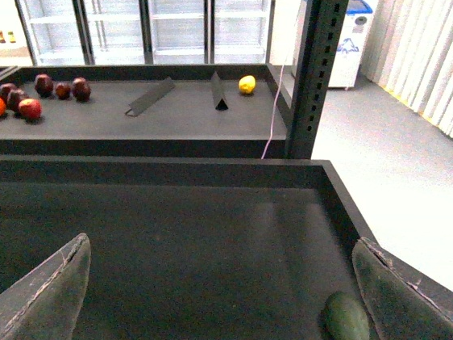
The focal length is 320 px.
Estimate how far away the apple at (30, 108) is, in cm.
118.9
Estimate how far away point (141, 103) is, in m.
1.259
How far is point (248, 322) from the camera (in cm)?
50.6
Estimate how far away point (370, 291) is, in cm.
9.1
